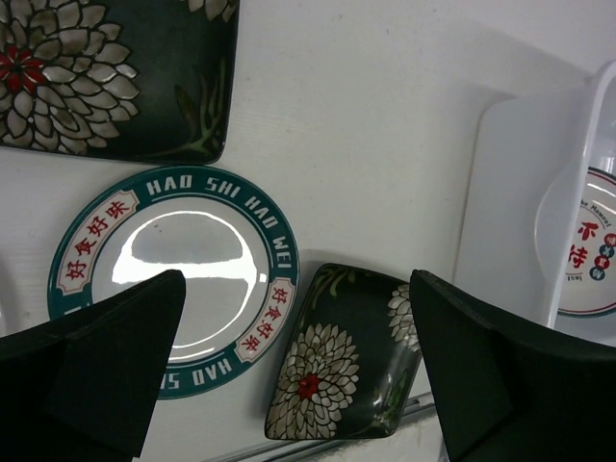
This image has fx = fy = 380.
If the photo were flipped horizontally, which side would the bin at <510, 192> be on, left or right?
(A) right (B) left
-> (B) left
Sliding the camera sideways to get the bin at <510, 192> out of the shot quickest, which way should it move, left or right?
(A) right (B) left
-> (B) left
